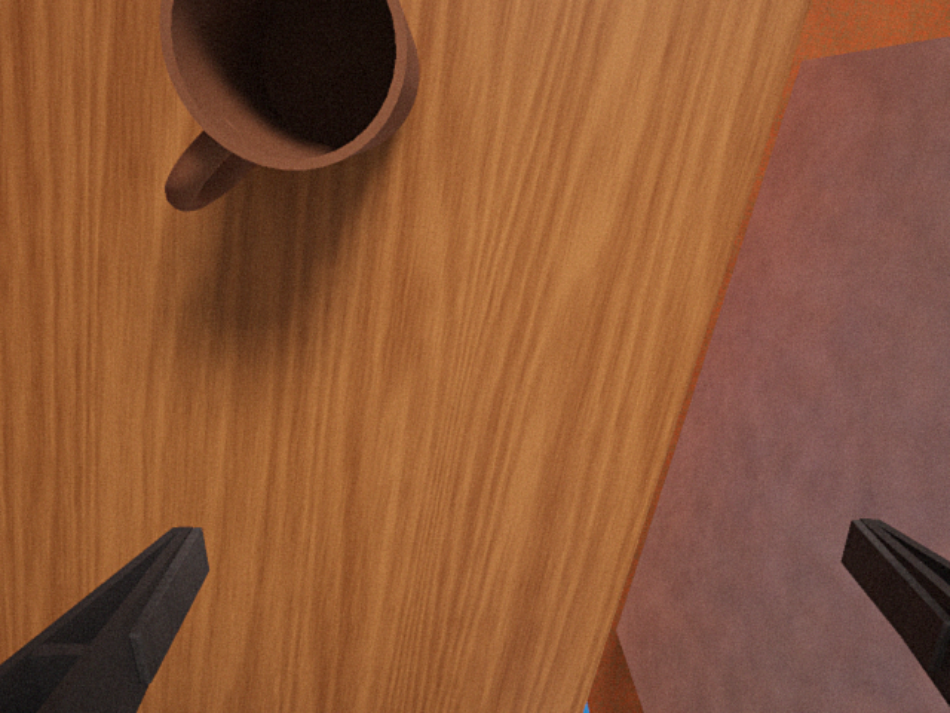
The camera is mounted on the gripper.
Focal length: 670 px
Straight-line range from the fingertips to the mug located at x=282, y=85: 0.238 m.
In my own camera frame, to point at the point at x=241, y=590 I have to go down.
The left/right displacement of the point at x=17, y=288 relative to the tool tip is 0.208 m to the left.
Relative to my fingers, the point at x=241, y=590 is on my left.
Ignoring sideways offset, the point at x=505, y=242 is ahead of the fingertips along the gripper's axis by 0.218 m.
